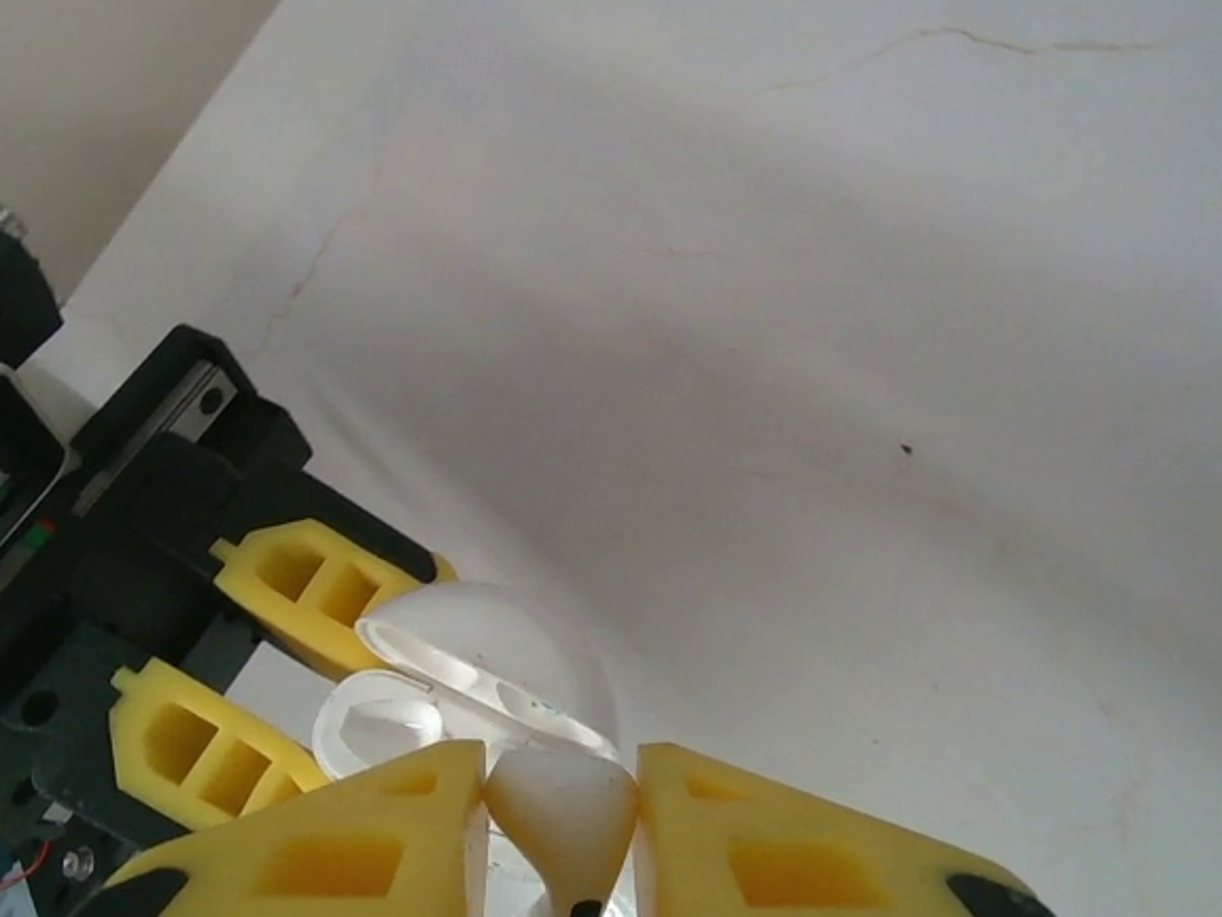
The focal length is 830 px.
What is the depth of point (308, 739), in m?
0.32
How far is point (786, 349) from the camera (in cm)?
27.5
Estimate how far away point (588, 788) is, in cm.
8.2
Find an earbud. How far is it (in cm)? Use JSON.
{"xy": [563, 803], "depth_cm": 8.2}
